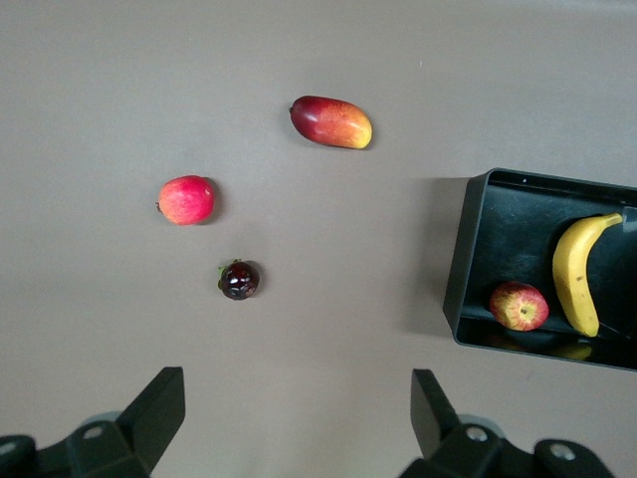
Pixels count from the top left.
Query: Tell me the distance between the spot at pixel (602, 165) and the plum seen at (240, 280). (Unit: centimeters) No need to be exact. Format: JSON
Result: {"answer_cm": 57}
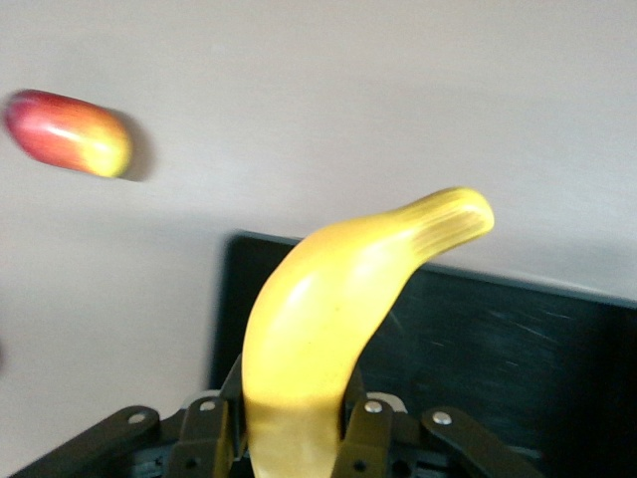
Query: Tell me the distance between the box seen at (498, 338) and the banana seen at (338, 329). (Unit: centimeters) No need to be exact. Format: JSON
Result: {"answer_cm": 25}
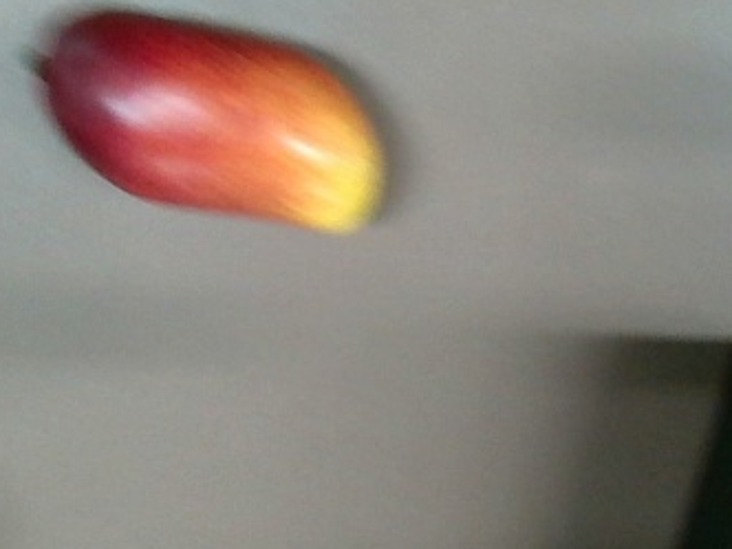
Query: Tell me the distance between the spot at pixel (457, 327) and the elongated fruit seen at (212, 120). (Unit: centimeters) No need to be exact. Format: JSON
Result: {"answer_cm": 13}
